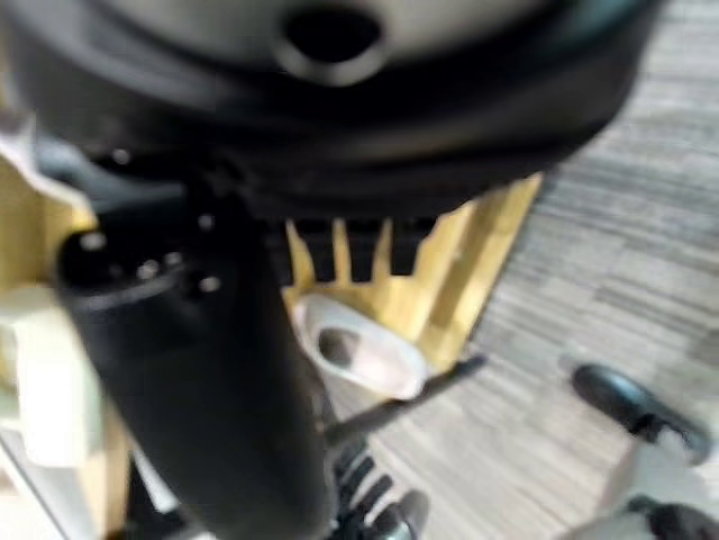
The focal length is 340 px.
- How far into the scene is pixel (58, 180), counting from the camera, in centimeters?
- 5.3 cm
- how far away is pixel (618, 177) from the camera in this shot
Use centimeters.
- 53.1 cm
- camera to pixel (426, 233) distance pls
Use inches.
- 4.3 in
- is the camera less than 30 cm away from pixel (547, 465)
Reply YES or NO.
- NO
